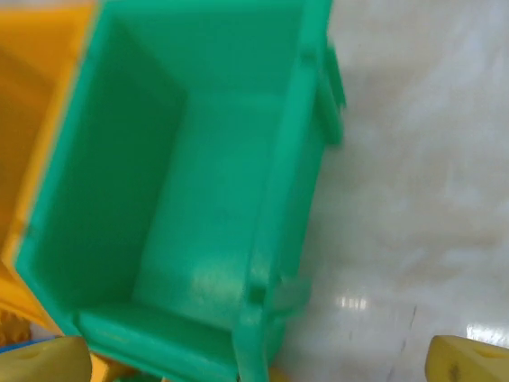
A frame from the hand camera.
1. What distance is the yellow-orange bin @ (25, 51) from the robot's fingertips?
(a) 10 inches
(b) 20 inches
a
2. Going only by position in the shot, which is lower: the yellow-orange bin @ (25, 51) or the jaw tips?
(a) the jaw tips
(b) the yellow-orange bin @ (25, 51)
a
